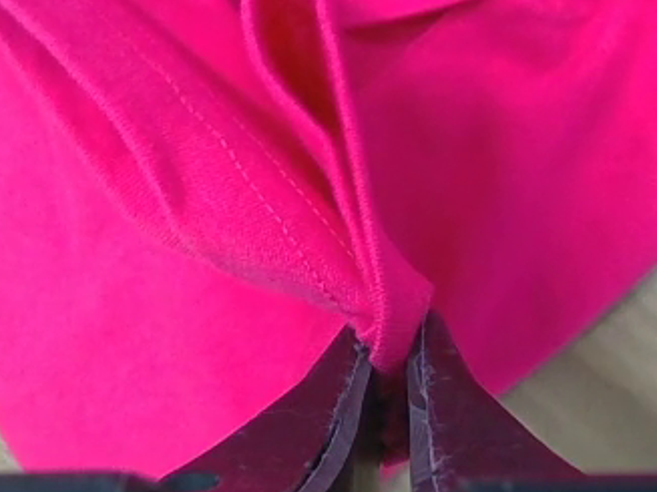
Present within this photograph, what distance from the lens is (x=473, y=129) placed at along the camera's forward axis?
190mm

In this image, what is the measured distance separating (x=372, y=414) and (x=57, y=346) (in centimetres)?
15.3

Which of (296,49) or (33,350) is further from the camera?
(33,350)

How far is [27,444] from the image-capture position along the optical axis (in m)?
0.247

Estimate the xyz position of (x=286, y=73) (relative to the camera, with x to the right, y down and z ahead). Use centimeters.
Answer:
(-0.7, -3.1, 14.5)

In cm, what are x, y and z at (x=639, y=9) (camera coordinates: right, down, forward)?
(7.2, -5.5, 17.4)

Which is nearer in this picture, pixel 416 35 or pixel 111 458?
pixel 416 35

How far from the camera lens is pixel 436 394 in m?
0.099

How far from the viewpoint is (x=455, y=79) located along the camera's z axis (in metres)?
0.191

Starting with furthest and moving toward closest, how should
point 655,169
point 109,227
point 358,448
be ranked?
point 109,227 → point 655,169 → point 358,448

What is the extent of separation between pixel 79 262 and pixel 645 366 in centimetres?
15.4

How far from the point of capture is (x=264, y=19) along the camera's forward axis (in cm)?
14.3

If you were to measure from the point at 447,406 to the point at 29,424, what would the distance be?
0.184 m

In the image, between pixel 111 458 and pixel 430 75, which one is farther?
pixel 111 458

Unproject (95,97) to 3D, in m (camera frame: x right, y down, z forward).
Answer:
(-0.039, -0.025, 0.140)

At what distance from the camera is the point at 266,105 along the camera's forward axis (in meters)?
0.142

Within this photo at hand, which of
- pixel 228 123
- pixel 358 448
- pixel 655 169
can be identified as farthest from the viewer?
pixel 655 169

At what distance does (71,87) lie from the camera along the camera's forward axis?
0.483 feet

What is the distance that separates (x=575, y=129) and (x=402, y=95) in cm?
4.3

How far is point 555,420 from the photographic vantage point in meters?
0.195

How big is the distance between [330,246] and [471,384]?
0.135 feet

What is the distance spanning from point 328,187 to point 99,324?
0.113 m

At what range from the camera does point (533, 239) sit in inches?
7.42
